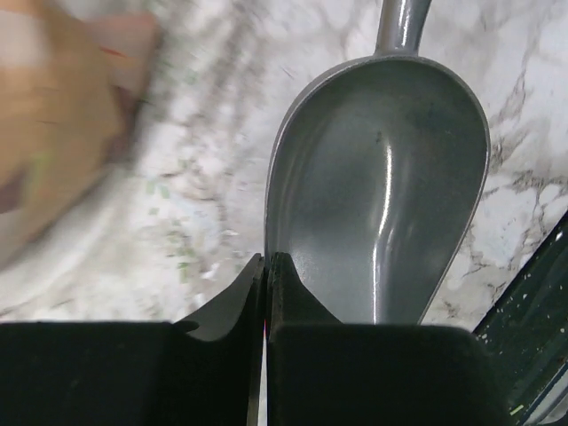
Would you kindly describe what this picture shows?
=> A grey scoop lies on a white marbled surface beneath the dark fingers of a gripper, with a blurry brown object on the left and a dark green object at the lower right.
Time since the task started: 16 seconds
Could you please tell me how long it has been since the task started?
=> It has been 16 seconds since the task started.
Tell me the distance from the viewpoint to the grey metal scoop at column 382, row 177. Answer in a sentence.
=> The grey metal scoop at column 382, row 177 sits about 0.15 meters away.
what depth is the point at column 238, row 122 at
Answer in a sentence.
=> The camera is 0.25 meters from the point at column 238, row 122.
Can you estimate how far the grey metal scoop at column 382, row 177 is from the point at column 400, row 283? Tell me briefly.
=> Around 0.05 meters.
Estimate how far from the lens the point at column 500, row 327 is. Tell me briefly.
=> I'd say 0.24 meters.
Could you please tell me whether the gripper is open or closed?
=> The gripper appears to be closed.
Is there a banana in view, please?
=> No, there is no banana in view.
